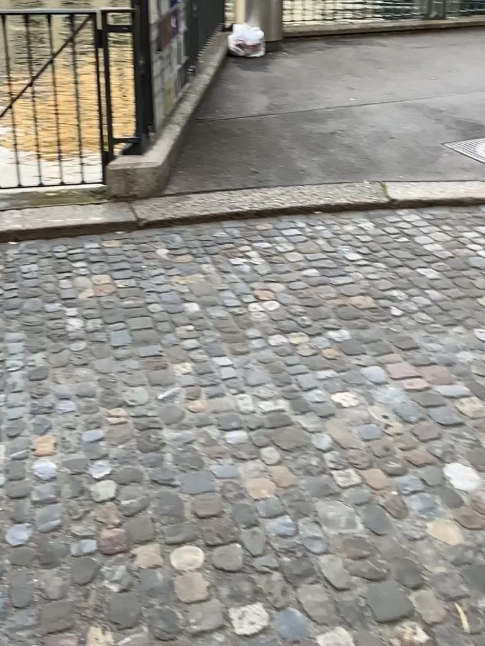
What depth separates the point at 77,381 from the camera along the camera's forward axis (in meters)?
3.10

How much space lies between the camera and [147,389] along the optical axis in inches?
120

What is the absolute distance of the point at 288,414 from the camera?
2.88m

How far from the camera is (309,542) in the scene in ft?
7.52

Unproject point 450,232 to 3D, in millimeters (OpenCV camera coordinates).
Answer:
(1055, -460, 4468)

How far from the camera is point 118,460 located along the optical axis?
2.66 metres

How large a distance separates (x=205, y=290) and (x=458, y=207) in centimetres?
173

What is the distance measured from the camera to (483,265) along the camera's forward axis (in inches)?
159

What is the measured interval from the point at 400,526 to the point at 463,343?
114cm

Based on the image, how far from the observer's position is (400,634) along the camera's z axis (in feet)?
6.55

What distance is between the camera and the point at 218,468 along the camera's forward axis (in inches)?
103

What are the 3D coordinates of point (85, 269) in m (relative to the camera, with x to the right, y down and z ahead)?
(-0.73, -0.25, 4.09)

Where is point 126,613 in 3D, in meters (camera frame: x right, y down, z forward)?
(-0.26, 0.66, 2.08)

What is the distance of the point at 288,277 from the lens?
3956mm

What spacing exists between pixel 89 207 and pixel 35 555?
2848mm
